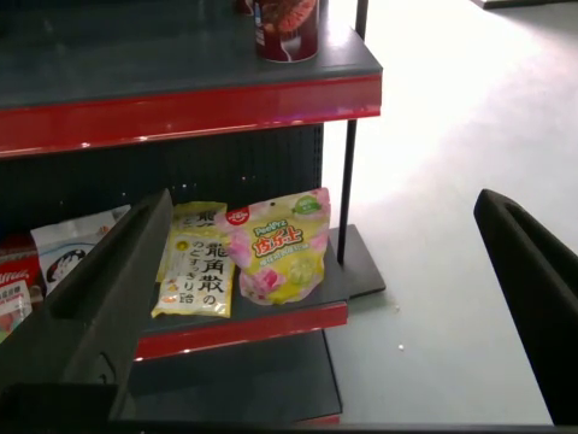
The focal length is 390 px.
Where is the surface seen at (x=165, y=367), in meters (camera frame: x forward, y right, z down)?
(1.030, -0.320, 0.392)

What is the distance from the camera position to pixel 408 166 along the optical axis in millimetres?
1753

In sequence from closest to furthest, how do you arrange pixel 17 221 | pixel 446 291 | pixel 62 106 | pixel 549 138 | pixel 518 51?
pixel 62 106, pixel 17 221, pixel 446 291, pixel 549 138, pixel 518 51

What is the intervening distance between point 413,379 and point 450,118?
4.579ft

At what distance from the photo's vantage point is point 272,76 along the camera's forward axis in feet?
1.228

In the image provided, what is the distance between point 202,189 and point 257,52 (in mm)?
482

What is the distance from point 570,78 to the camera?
7.485 feet

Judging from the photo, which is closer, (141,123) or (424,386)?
(141,123)

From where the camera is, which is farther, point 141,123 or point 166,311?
point 166,311

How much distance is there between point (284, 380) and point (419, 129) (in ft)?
4.651

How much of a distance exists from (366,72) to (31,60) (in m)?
0.355

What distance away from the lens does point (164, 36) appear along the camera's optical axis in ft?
1.525

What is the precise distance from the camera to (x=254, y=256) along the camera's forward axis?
2.024 ft

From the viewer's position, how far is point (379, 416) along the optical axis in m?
1.032

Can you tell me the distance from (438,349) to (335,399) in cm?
38.7

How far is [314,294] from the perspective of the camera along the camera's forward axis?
0.703 meters

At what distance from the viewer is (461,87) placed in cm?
219.9

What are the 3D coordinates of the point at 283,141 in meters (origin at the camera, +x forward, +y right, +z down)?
(0.810, -0.009, -0.153)

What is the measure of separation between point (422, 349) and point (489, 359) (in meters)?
0.193

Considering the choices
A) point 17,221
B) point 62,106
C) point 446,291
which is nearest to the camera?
point 62,106

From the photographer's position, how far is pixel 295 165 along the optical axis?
0.855 meters

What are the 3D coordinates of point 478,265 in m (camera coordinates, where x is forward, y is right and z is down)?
(1.375, 0.666, 0.172)

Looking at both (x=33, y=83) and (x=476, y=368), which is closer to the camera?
(x=33, y=83)
